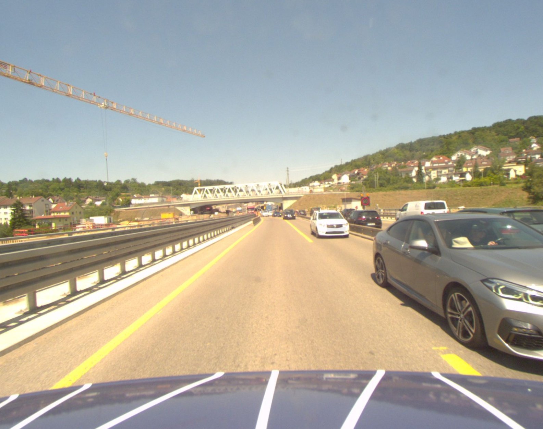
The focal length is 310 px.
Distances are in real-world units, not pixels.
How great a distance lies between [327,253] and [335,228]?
5870 mm

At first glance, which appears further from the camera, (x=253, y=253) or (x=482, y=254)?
(x=253, y=253)

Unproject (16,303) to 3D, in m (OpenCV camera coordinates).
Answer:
(-3.55, 1.25, 4.42)

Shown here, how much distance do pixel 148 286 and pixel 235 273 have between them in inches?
88.2

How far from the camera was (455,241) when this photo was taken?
6.02 m

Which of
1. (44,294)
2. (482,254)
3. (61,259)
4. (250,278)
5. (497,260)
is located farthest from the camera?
(250,278)

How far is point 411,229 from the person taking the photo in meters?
5.48

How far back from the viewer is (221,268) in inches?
367

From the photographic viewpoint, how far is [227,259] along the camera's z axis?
439 inches

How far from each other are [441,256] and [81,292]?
7040 millimetres

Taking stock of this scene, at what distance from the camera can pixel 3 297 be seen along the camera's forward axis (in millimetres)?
4234

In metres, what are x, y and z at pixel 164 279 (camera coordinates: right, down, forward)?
(-2.74, 1.70, 8.13)

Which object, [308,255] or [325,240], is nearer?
[308,255]

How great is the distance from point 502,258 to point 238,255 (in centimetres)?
905

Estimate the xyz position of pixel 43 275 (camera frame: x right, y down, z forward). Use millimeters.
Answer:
(-3569, 963, 4956)

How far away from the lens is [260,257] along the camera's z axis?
11.3m

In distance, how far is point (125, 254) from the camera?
767 cm

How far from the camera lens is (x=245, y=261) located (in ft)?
34.4

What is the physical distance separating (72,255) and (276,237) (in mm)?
13833

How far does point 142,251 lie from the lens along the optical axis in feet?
28.3

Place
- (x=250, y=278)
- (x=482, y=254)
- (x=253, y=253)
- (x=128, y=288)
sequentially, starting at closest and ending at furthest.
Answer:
(x=482, y=254), (x=128, y=288), (x=250, y=278), (x=253, y=253)

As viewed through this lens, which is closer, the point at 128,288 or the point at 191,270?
the point at 128,288

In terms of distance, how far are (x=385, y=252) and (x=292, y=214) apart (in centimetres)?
4651
